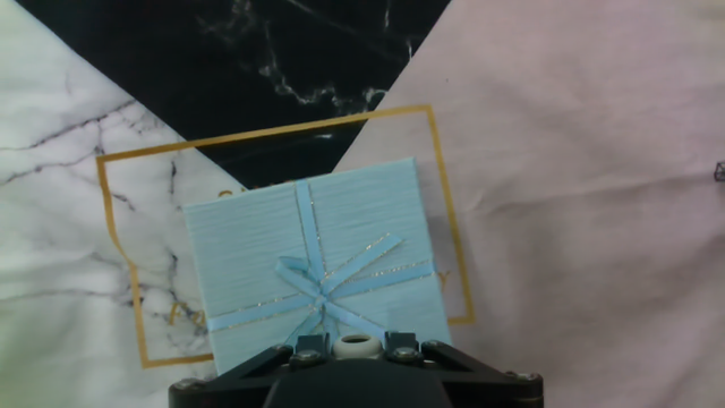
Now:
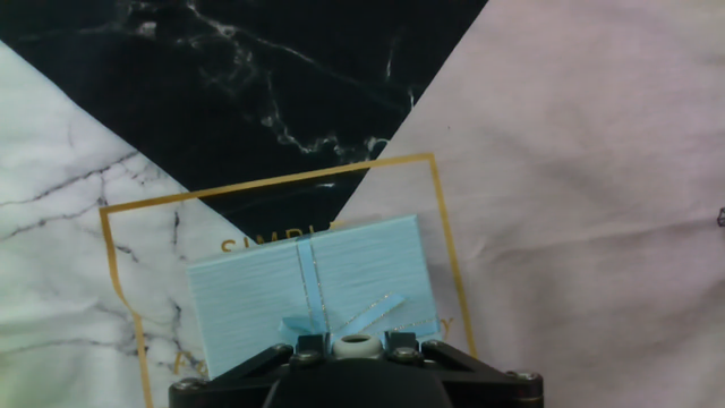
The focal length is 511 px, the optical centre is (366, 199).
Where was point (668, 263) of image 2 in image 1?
[665, 217]
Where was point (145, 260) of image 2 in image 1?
[142, 208]
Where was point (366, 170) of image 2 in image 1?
[364, 121]
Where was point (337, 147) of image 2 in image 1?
[334, 98]
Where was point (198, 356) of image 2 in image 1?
[195, 307]
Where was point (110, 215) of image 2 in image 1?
[107, 164]
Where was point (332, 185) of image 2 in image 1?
[330, 136]
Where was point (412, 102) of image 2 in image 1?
[411, 53]
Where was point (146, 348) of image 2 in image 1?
[142, 299]
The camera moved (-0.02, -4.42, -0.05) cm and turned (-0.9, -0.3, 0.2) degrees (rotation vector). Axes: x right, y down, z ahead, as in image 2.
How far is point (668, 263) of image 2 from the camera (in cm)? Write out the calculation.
In image 1: (665, 217)
Lens distortion: small
Without the rotation = (665, 217) rotated by (0.9, 0.3, -0.2) degrees = (669, 208)
Shift in y = 208 - 263 = -55 px
Pixels from centre = 208 - 199 = 9 px
Depth = (focal length * move down - pixels from centre * move ahead) / shift = (511 * (-4.42) - 9 * (-0.05)) / (-55) = (-2258.62 - (-0.45)) / (-55) = -2258.17 / (-55) = 41.1 cm
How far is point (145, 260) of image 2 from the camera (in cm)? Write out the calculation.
In image 1: (142, 208)
Lens distortion: small
Without the rotation = (142, 208) rotated by (0.9, 0.3, -0.2) degrees = (145, 201)
Shift in y = 201 - 260 = -59 px
Pixels from centre = 201 - 199 = 2 px
Depth = (focal length * move down - pixels from centre * move ahead) / shift = (511 * (-4.42) - 2 * (-0.05)) / (-59) = (-2258.62 - (-0.1)) / (-59) = -2258.52 / (-59) = 38.3 cm
